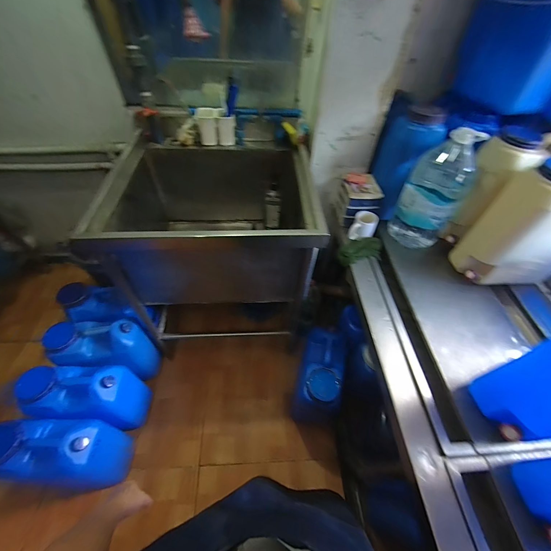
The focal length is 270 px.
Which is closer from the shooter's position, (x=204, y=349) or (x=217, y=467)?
(x=217, y=467)

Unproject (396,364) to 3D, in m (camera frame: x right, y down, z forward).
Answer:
(0.366, 0.271, 0.809)

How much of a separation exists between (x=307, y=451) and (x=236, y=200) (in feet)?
4.254

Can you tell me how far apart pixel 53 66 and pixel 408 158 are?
1469mm

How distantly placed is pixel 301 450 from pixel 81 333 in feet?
3.602

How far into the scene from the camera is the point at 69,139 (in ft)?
4.537

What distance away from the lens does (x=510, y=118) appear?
3.065 feet

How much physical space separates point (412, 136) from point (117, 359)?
1.409 meters

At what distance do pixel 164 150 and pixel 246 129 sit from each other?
36.2 cm

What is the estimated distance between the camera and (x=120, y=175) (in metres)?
0.965

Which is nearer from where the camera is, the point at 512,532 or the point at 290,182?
the point at 512,532

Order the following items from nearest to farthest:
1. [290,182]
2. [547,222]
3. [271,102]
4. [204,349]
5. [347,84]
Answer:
[547,222], [347,84], [271,102], [290,182], [204,349]

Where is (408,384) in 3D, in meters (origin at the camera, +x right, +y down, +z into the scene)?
(0.385, 0.318, 0.773)

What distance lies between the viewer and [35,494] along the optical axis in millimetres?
1091

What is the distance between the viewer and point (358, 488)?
119.1cm

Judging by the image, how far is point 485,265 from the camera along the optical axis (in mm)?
947

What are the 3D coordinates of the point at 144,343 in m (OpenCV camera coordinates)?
(-0.582, 0.301, 1.193)

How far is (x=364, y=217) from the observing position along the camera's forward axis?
109.2 cm

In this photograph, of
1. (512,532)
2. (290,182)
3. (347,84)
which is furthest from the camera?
(290,182)

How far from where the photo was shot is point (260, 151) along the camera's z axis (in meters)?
1.229

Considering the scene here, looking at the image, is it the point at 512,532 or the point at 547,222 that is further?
the point at 547,222

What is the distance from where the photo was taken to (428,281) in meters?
1.069

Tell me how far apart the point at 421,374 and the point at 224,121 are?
118.8cm
